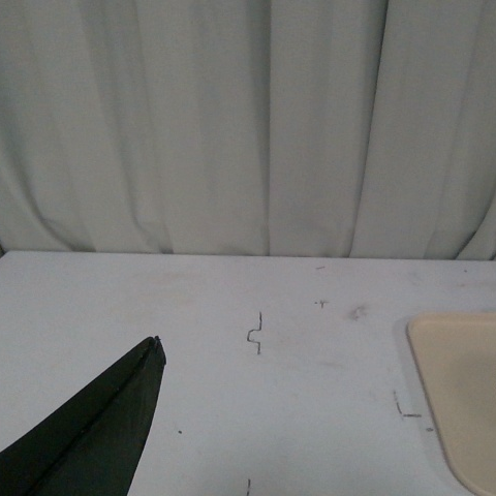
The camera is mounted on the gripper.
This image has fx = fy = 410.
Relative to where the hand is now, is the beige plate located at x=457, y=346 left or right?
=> right
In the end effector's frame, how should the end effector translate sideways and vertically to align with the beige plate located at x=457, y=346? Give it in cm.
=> right: 18 centimetres, then down: 25 centimetres
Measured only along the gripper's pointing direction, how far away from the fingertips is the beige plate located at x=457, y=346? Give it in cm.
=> 27 centimetres
